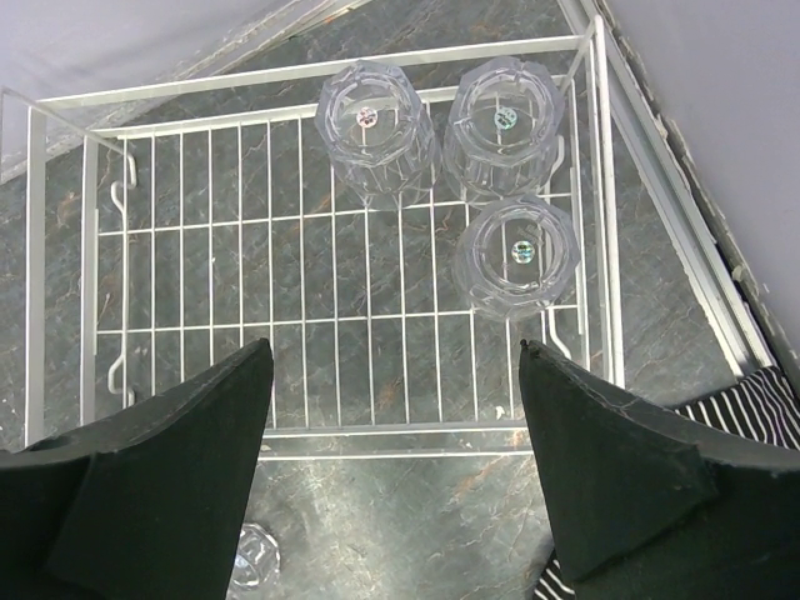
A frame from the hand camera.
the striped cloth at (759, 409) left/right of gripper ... right
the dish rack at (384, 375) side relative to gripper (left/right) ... left
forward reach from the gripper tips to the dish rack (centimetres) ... 13.6
